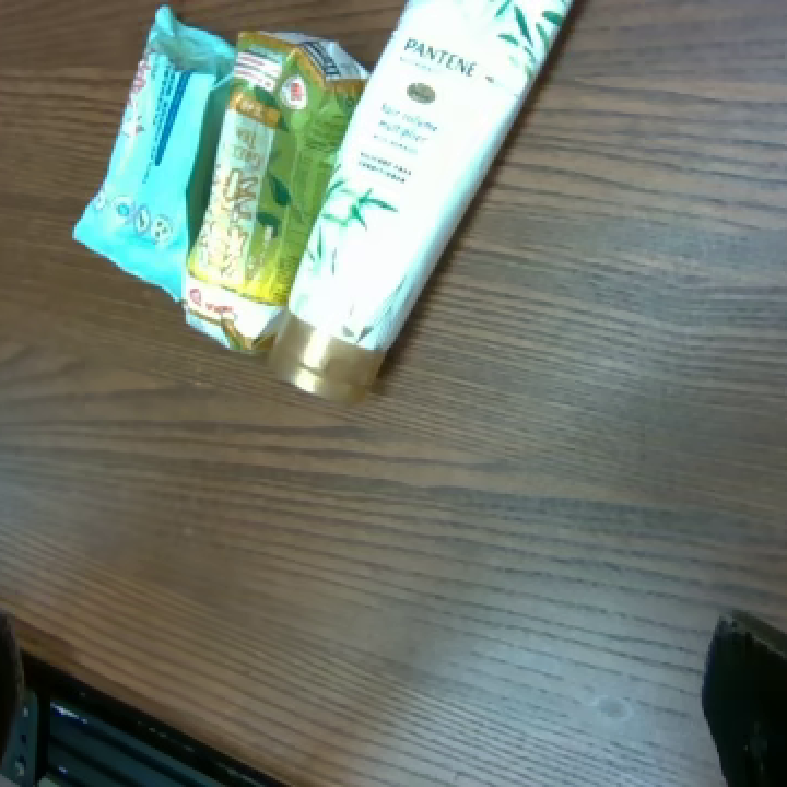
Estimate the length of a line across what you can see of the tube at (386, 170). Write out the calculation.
Physical span: about 5.7 cm
Opposite edges: (342, 148), (463, 208)
Span in the image = sqrt((463 - 342)^2 + (208 - 148)^2) = 135 px
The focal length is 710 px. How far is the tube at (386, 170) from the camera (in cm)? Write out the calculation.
Depth = focal length * physical span / span in the image = 710 * 5.7 / 135 = 30.0 cm
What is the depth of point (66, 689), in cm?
44.2
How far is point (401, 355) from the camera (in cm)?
33.2
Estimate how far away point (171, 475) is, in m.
0.399
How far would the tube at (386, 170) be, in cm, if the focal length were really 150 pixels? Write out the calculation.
Depth = focal length * physical span / span in the image = 150 * 5.7 / 135 = 6.3 cm
